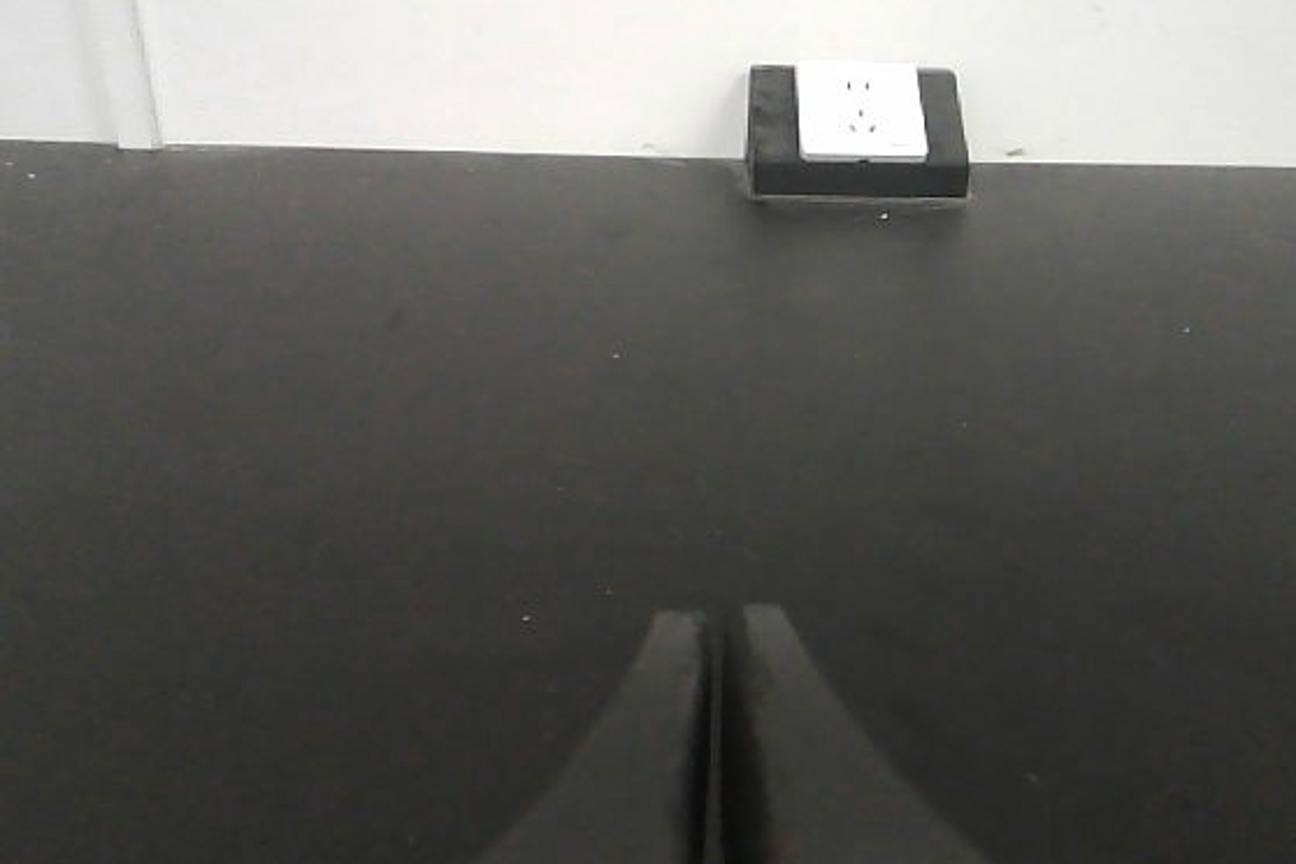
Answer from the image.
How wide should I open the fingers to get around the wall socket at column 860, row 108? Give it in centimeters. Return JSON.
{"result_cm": 8.5}
